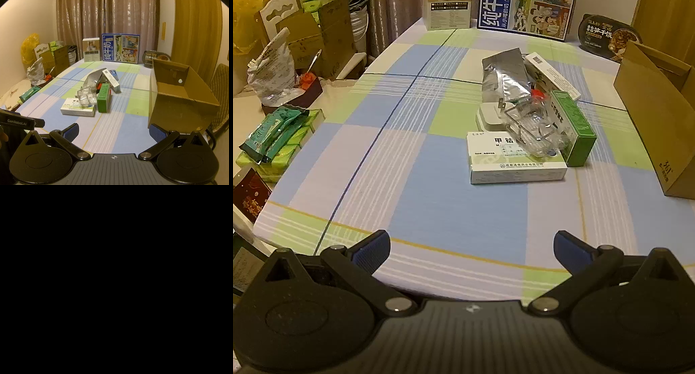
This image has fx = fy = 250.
Operator: what depth is the open cardboard box located at (680, 133) at
Robot: 258 mm.
Operator: Along the viewing direction, how far away is the black meal bowl located at (610, 37)?
Robot: 548 mm.
Operator: How much more remote from the camera is the blue milk carton located at (526, 2) than the silver foil pouch located at (506, 74)?
Robot: 171 mm.
Operator: Distance of the long white box located at (553, 74) from the lens?
Robot: 392 mm.
